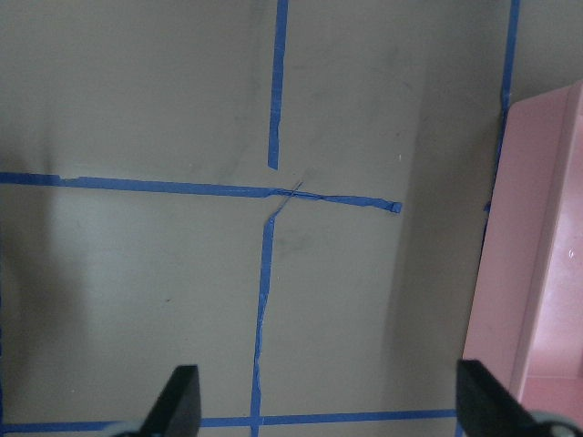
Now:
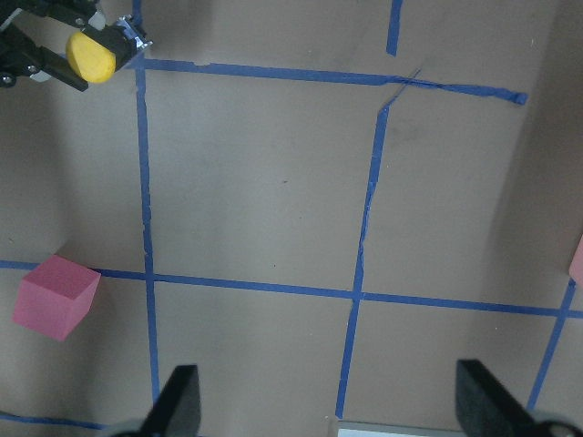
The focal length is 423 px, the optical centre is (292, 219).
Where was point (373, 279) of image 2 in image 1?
[272, 400]
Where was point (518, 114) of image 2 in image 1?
[396, 222]
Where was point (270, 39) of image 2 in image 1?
[146, 153]
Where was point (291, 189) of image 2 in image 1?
[174, 308]
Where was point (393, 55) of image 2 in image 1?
[275, 168]
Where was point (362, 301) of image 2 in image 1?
[261, 427]
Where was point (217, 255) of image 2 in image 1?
[87, 392]
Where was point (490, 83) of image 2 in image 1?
[368, 194]
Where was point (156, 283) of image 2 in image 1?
[6, 435]
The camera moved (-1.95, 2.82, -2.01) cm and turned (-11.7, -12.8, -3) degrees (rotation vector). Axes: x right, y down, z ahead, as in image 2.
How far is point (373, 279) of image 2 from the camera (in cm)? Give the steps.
Match in image 1: (272, 400)
Lens distortion: small
With the camera's turn undone = (272, 400) rotated by (11.7, 12.8, 3) degrees = (359, 307)
Parallax in y = 307 - 279 = 28 px
Pixels from centre = 307 - 219 = 88 px
Depth = (focal length × move down - pixels from centre × move ahead) / parallax = (423 × 2.82 - 88 × (-2.01)) / 28 = (1192.86 - (-176.88)) / 28 = 1369.74 / 28 = 48.9 cm
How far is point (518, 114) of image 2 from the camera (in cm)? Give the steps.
Match in image 1: (396, 222)
Lens distortion: small
With the camera's turn undone = (396, 222) rotated by (11.7, 12.8, 3) degrees = (510, 139)
Parallax in y = 139 - 114 = 25 px
Pixels from centre = 139 - 219 = -80 px
Depth = (focal length × move down - pixels from centre × move ahead) / parallax = (423 × 2.82 - (-80) × (-2.01)) / 25 = (1192.86 - 160.8) / 25 = 1032.06 / 25 = 41.3 cm
